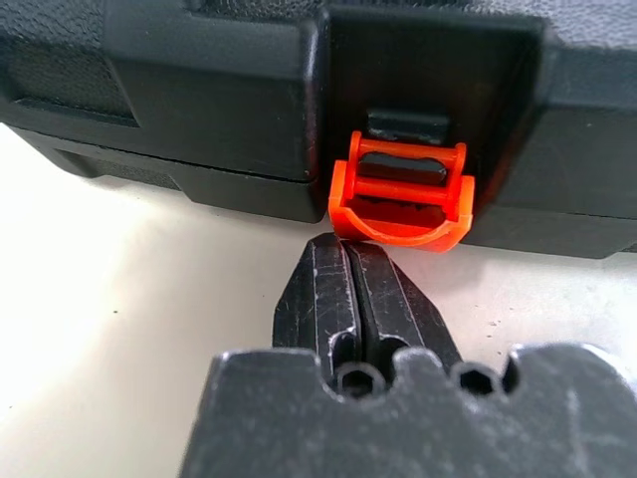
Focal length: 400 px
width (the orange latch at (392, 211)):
28 mm.
